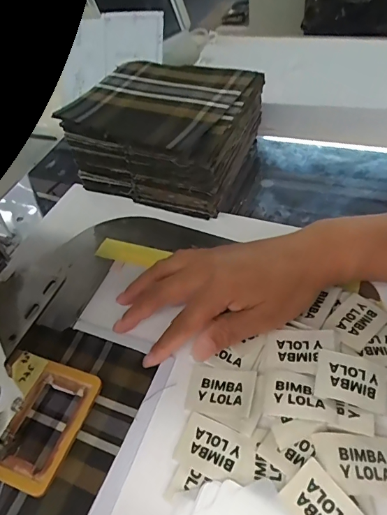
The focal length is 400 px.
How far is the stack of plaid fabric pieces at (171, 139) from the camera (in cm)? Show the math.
Opposite edges: (52, 115), (261, 115)
Actual size ~ 23.1 cm
Size in pixels = 261 - 52 = 209 px
Distance from the camera = focal length * actual size / size in pixels = 400 * 23.1 / 209 = 44.2 cm
